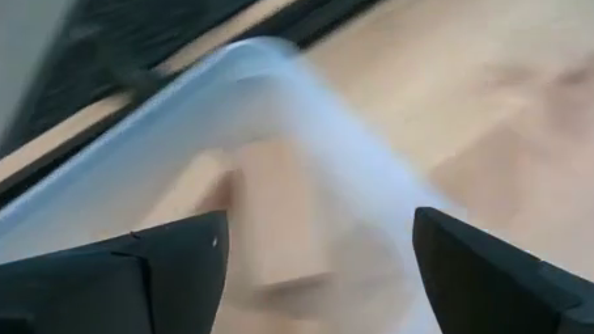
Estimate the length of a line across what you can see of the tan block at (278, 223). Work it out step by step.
Actual span ≈ 6.1 cm
Edges: (266, 142), (288, 284)
Apparent span = sqrt((288 - 266)^2 + (284 - 142)^2) = 144 px
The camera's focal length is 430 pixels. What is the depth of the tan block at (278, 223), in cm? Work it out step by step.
Depth = focal length * actual span / apparent span = 430 * 6.1 / 144 = 18.2 cm
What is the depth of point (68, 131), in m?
0.220
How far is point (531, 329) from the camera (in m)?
0.063
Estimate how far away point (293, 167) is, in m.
0.185
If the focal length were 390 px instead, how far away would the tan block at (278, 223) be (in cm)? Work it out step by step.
Depth = focal length * actual span / apparent span = 390 * 6.1 / 144 = 16.5 cm
